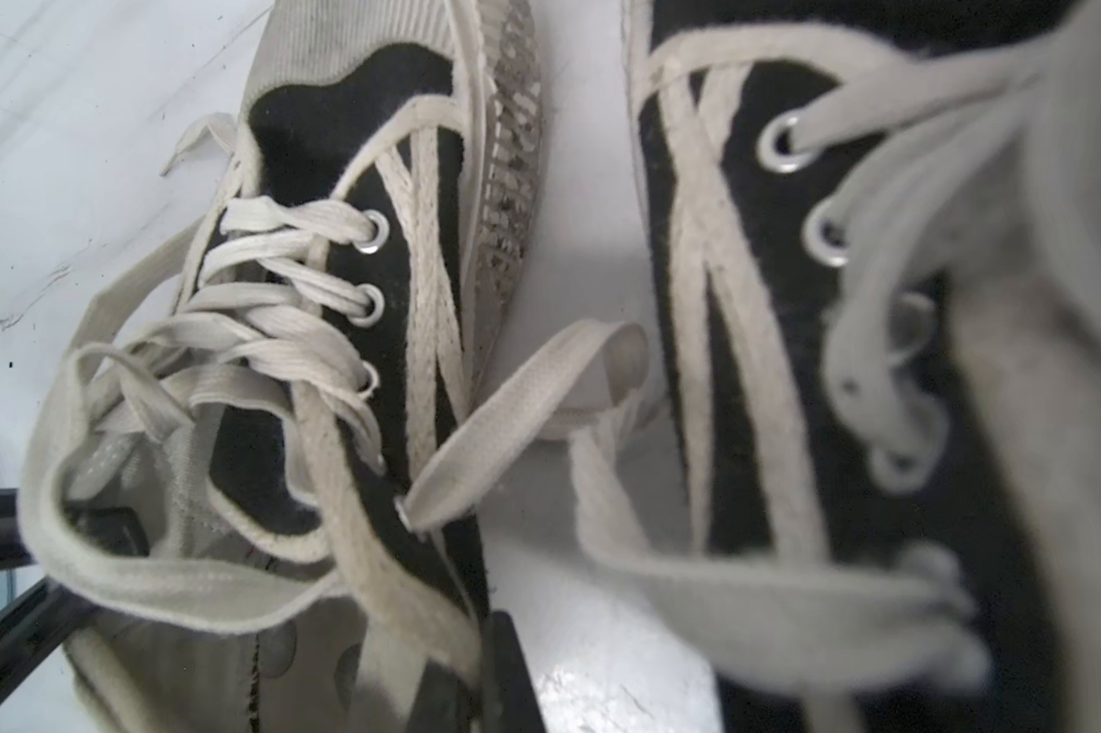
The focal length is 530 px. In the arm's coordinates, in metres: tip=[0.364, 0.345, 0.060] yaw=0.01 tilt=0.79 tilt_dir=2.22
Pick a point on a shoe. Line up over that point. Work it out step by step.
Shoe: pixel (941, 65)
Spot straight below the gripper: (568, 584)
Error right in the picture ≈ 0.070 m
Error up in the picture ≈ 0.079 m
Picture right, in the arm's axes = (cos(yaw), sin(yaw)) = (cos(0.01), sin(0.01)) = (1.000, 0.010)
Picture up, in the arm's axes = (-sin(yaw), cos(yaw)) = (-0.010, 1.000)
Move = error right × picture right + error up × picture up = 0.070 × (1.000, 0.010) + 0.079 × (-0.010, 1.000) = (0.069, 0.080) m
Target = tip + move = (0.364, 0.345) + (0.069, 0.080) = (0.433, 0.425) m
Length of the move = √(0.069² + 0.080²) = 0.106 m
Already lined up (within 0.02 m)? 0.106 ≥ 0.02, so no
